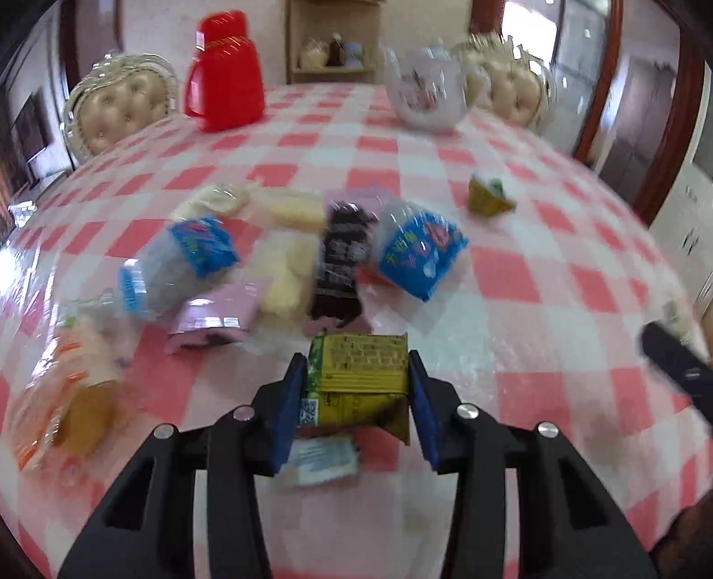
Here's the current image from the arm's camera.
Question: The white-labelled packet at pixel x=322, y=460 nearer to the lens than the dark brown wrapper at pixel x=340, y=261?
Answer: yes

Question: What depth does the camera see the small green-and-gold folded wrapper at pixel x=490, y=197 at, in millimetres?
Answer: The camera is 222 mm from the small green-and-gold folded wrapper at pixel x=490, y=197.

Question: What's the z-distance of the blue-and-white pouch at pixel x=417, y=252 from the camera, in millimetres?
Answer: I'd say 158 mm.

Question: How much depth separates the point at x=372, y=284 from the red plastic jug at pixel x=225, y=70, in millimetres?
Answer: By about 133 mm.

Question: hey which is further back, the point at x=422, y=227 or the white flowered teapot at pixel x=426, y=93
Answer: The white flowered teapot at pixel x=426, y=93 lies farther out.

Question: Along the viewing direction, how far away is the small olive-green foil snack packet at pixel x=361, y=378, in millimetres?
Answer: 103 mm or so.

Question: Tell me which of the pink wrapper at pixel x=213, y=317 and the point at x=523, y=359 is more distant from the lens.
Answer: My answer is the point at x=523, y=359.

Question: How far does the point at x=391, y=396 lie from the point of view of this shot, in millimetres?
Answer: 101 mm, roughly.

